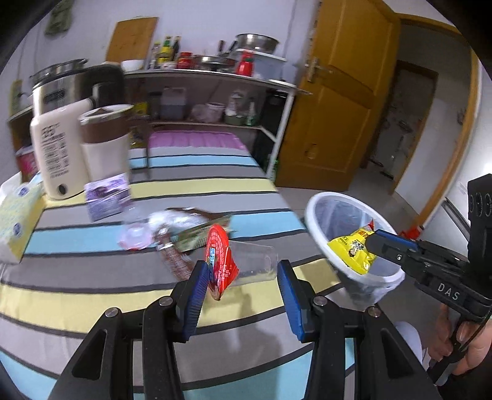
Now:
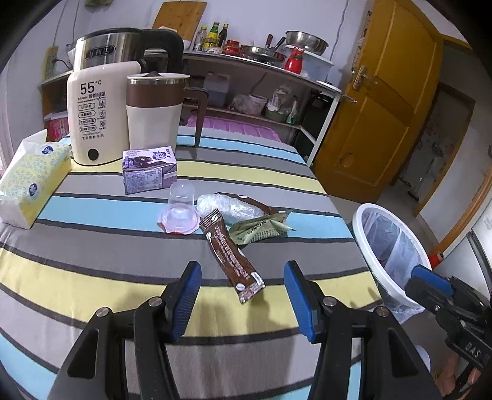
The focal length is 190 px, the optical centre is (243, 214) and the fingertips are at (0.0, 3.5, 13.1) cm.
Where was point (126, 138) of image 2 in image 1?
[87, 171]
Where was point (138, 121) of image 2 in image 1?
[94, 155]
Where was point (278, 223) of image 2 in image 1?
[220, 227]
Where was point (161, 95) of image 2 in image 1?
[109, 129]
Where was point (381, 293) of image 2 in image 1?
[340, 277]
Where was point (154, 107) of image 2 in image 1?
[105, 141]
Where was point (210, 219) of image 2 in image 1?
[160, 233]
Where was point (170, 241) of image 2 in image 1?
[130, 256]
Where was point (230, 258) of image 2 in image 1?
[179, 264]
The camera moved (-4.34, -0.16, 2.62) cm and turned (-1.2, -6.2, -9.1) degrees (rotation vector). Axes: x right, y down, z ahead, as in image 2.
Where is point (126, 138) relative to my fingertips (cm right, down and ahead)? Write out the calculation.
Same point in image 1: (87, 171)
Lens distortion: too large to triangulate
Depth ≈ 24.0 cm
Right of the camera ≈ -18.6 cm
Down from the camera ≈ -12.2 cm
From the fingertips = (right, down, depth) − fingertips = (-18.6, -12.2, 24.0) − (0.0, 3.5, 13.1) = (-18.6, -15.7, 10.9) cm
Would closing now pinch that exact spot? no
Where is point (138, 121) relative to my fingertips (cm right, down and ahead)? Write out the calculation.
Same point in image 1: (94, 155)
Lens distortion: too large to triangulate
Depth ≈ 19.6 cm
Right of the camera ≈ -13.7 cm
Down from the camera ≈ -12.2 cm
From the fingertips = (right, down, depth) − fingertips = (-13.7, -12.2, 19.6) − (0.0, 3.5, 13.1) = (-13.7, -15.7, 6.5) cm
Would closing now pinch that exact spot? no
